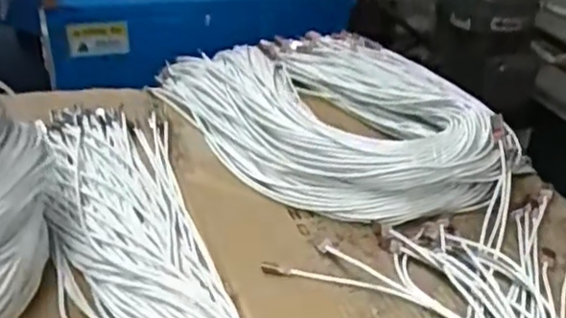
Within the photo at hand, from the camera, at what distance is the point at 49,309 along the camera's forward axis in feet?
1.74

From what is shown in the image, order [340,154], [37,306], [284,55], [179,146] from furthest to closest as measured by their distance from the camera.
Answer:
[284,55] → [179,146] → [340,154] → [37,306]

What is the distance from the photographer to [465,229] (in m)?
0.66

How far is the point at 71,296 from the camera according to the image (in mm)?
567

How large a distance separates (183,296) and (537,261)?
328mm

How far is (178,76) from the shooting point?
0.94m

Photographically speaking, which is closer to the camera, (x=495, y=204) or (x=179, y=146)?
(x=495, y=204)

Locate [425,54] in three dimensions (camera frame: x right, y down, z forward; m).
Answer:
(0.377, -0.277, 1.813)

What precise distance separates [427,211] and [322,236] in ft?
0.36

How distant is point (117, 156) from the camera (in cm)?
72.7

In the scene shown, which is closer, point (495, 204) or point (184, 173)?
point (495, 204)

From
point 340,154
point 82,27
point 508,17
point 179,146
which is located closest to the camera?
point 340,154

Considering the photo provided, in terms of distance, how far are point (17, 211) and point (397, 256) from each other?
0.32m

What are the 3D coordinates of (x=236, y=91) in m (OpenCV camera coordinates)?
(-0.052, -0.077, 0.807)

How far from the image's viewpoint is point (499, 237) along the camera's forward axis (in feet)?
2.08

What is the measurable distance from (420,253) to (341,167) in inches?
4.45

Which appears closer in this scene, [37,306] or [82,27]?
[37,306]

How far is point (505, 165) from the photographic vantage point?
66.4 cm

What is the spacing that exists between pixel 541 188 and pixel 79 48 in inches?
31.13

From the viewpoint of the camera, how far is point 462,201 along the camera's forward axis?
26.50 inches

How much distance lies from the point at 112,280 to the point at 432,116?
38.0 cm

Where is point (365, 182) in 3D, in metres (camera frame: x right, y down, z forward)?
(0.078, 0.022, 0.645)

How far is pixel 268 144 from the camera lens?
0.72 meters
